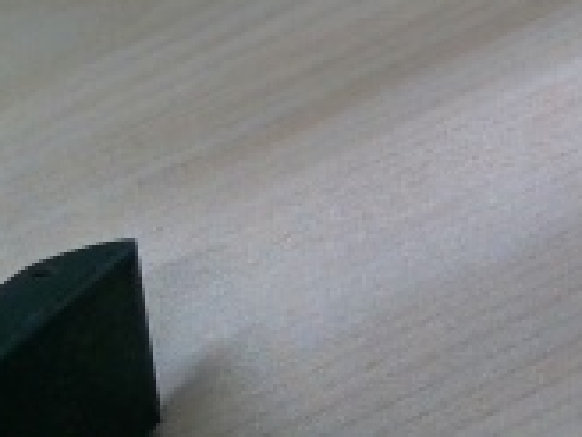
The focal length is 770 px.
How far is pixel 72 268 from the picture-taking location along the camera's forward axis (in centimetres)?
10.0

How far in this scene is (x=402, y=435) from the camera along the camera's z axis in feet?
0.450

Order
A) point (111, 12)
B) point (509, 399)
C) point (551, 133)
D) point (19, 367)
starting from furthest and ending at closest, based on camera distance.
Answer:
point (111, 12) > point (551, 133) > point (509, 399) > point (19, 367)

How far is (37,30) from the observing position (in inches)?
8.11

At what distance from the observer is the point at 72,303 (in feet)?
0.302

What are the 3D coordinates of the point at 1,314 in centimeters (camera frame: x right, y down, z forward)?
(-3.0, 1.0, 8.9)

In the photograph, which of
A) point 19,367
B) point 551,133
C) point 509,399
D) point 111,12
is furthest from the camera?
point 111,12

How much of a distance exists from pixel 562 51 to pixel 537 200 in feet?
0.136

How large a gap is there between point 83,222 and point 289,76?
0.181 feet

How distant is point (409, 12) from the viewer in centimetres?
18.7

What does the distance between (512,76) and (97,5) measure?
10.5 cm

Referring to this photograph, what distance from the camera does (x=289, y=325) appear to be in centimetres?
15.2

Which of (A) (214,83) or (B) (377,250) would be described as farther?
(A) (214,83)

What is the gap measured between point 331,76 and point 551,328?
0.078 m

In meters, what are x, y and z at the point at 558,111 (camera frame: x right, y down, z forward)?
(0.060, -0.024, 0.165)

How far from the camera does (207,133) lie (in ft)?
0.588

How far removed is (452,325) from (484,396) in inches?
0.60

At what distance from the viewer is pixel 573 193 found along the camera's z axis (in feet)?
0.507

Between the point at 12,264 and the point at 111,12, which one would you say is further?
the point at 111,12

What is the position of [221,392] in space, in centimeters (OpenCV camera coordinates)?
(-1.2, 3.2, 14.9)

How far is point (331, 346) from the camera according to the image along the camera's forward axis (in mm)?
148

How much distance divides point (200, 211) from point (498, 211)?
6.3cm

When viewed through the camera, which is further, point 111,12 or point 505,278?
point 111,12
